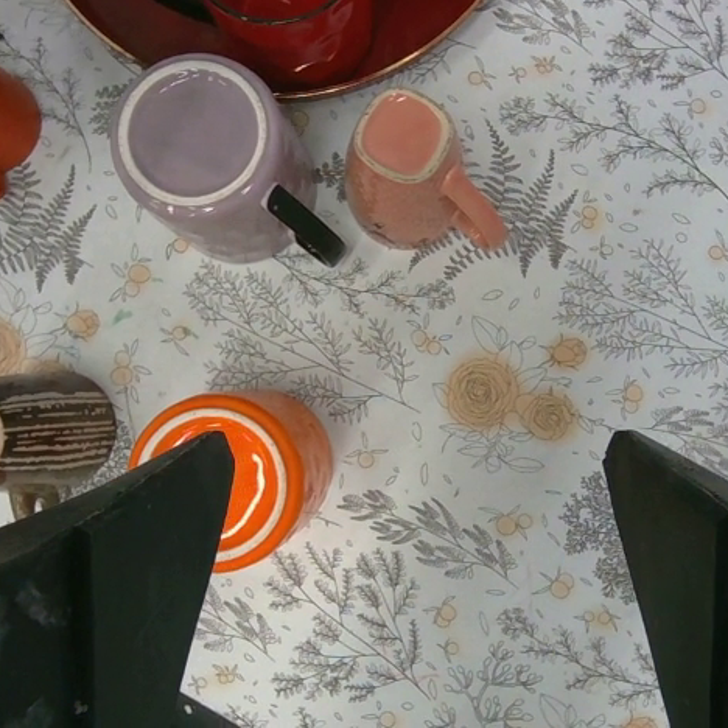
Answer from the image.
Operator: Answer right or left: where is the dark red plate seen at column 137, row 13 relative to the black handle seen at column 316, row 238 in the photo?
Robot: left
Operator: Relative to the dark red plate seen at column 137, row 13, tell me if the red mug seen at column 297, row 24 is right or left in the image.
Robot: right
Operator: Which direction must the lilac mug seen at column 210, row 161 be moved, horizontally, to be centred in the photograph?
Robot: right
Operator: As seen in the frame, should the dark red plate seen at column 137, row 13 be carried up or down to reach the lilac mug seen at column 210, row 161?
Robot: down
